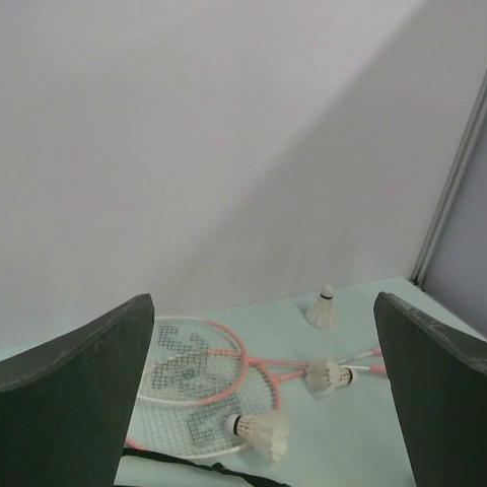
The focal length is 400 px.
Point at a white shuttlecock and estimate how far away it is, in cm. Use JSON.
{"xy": [266, 431], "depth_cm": 53.0}
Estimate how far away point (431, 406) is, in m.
0.098
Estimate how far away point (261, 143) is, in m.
0.673
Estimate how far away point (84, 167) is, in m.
0.559
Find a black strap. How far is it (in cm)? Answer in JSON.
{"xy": [161, 457], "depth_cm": 50.7}
